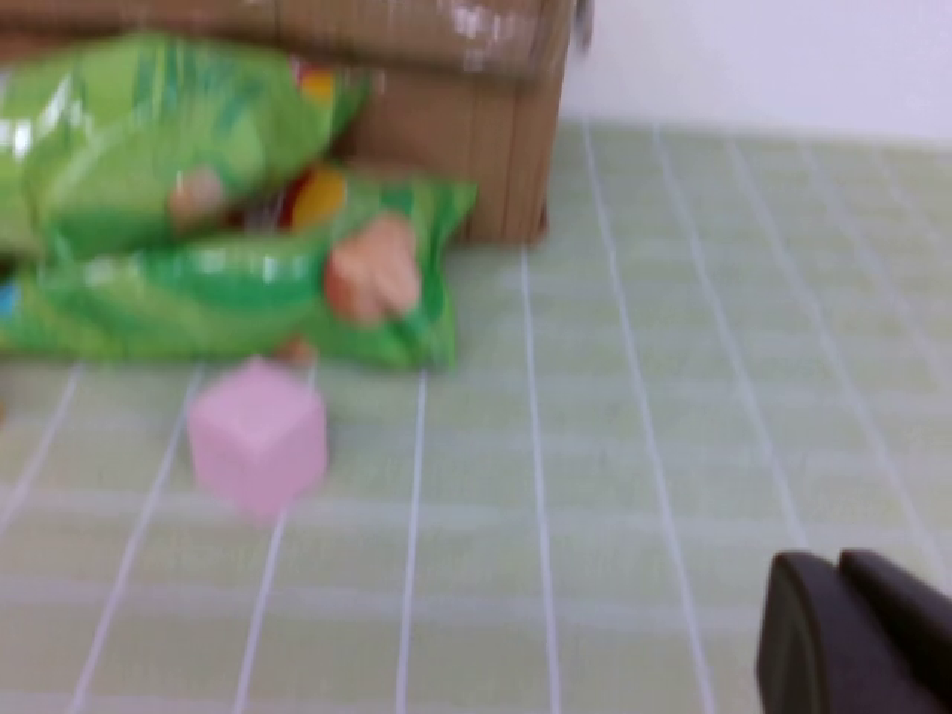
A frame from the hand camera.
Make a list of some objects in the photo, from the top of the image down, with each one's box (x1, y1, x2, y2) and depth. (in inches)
brown cardboard box: [0, 0, 574, 244]; 16.7 in
green snack bag: [0, 33, 369, 262]; 13.3 in
green snack bag: [0, 165, 476, 367]; 14.0 in
pink cube: [187, 358, 327, 521]; 12.2 in

